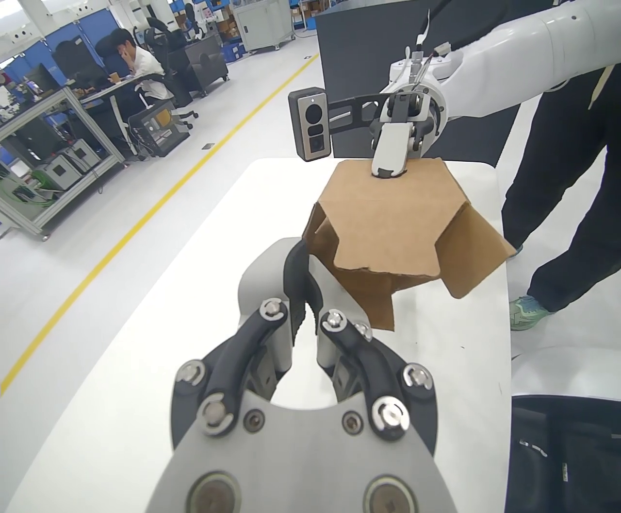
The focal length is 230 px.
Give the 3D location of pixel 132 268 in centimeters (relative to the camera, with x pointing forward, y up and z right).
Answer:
(148.5, -6.5, -112.1)

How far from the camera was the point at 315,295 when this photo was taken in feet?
0.355

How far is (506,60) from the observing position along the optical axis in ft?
0.734

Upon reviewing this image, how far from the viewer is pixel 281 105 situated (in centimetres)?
261.5

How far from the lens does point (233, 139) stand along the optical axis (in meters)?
2.332

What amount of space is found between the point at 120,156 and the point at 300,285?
10.617ft

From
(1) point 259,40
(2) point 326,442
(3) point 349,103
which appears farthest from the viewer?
(1) point 259,40

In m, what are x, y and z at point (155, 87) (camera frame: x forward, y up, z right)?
(2.420, 1.894, -1.632)

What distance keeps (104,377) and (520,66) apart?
0.721m

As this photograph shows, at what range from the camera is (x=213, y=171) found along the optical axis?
2.016 metres

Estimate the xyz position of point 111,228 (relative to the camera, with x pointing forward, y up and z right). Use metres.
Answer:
(1.833, 0.249, -1.570)

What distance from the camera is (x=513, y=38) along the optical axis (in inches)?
8.28

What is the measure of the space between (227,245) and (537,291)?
1.066m

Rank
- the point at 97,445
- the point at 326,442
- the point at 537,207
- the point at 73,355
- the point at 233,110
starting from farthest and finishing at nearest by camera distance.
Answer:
the point at 233,110 > the point at 73,355 > the point at 537,207 > the point at 97,445 > the point at 326,442

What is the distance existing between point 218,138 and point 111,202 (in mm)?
1221

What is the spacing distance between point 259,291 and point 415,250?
6.9 centimetres

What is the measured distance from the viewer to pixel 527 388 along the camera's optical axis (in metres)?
0.503

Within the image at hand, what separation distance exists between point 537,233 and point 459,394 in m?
1.288

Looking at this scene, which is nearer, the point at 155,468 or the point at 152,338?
the point at 155,468

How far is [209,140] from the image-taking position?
246.2 cm

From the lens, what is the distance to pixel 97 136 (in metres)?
2.206

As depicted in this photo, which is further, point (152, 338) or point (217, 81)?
point (217, 81)
